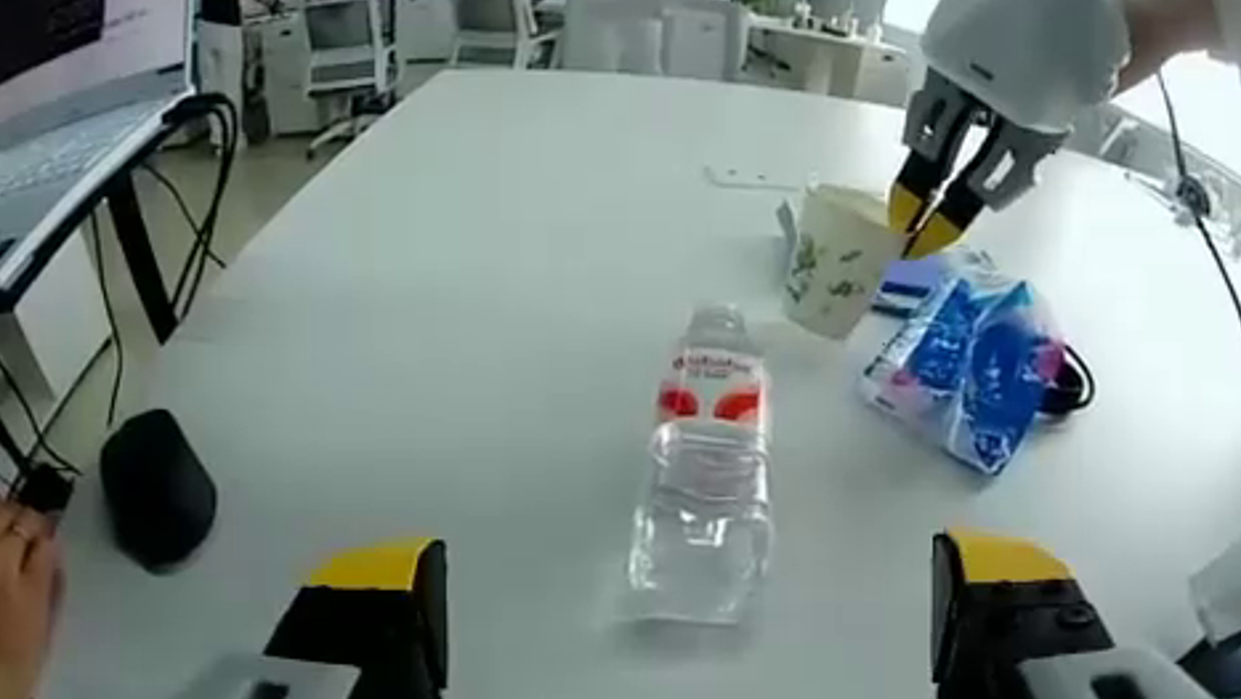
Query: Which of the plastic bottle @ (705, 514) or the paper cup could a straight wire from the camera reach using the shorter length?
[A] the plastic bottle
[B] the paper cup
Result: A
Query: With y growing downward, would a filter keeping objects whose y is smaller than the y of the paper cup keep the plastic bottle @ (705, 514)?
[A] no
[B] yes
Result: A
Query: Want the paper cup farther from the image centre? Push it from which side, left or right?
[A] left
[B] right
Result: A
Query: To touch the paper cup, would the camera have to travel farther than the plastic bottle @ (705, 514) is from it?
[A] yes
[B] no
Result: A
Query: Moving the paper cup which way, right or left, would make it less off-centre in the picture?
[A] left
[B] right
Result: A
